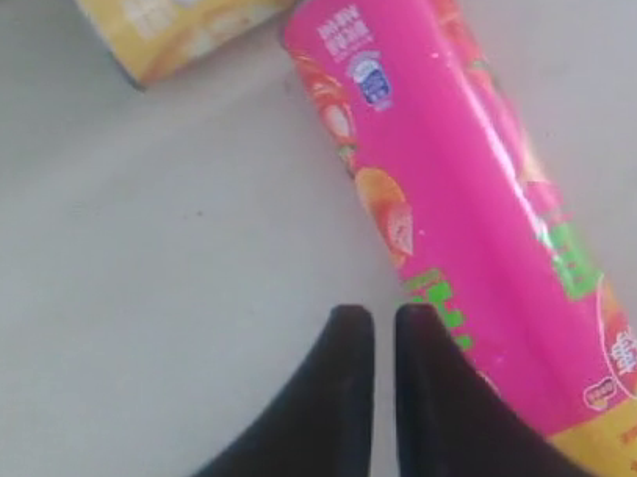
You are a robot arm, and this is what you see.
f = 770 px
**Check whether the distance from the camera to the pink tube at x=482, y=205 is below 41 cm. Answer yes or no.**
Yes.

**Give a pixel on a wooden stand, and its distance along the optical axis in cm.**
Wooden stand not visible.

